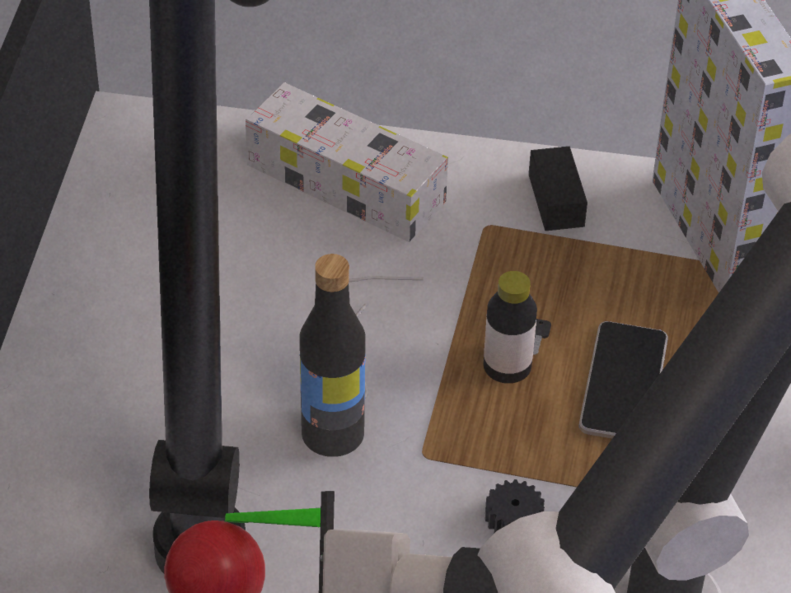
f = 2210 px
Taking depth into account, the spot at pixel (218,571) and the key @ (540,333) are 0.63 metres apart.
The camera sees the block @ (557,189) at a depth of 2.28 metres.
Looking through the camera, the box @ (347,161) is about 2.26 metres away.
